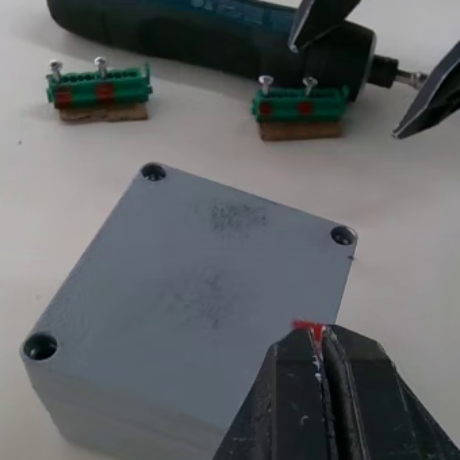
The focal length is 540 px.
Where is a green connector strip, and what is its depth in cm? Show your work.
Pixel: (123, 85)
Edges: (48, 93), (149, 82)
Apparent span = sqrt((149 - 48)^2 + (93 - 82)^2) = 102 px
Physical span: about 4.4 cm
Depth = focal length * physical span / apparent span = 540 * 4.4 / 102 = 23.3 cm
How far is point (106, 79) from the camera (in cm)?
23.3
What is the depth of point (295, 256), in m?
0.149
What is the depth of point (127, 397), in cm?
11.7
